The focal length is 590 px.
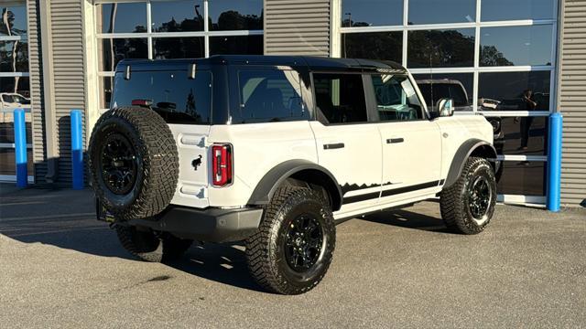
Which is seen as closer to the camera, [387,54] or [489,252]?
[489,252]

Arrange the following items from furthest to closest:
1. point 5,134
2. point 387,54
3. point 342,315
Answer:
point 5,134
point 387,54
point 342,315

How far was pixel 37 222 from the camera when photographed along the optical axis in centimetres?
795

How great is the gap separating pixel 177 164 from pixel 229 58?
0.94m

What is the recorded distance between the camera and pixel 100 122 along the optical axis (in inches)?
190

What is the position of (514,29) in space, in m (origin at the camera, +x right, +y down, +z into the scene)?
(3.32, -2.03, 8.92)

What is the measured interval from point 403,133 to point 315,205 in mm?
1479

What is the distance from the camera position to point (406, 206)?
631 centimetres

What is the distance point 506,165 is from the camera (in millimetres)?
9086

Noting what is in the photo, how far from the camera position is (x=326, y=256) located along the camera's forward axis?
5.12 meters

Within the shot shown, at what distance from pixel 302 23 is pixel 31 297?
626cm

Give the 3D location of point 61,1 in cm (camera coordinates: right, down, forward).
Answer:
(-417, -295, 1073)

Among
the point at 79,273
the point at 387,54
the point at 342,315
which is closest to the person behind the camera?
the point at 342,315

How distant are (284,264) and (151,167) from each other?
51.1 inches

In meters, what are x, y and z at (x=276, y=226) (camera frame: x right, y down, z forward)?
(-0.13, 0.49, 4.70)

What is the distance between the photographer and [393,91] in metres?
6.19

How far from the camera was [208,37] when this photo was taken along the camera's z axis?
10.6m

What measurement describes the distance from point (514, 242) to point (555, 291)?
1.66 m

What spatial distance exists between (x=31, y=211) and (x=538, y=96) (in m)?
7.69

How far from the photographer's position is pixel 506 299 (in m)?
4.79

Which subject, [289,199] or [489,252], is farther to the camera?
[489,252]

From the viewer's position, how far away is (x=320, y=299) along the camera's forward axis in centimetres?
481
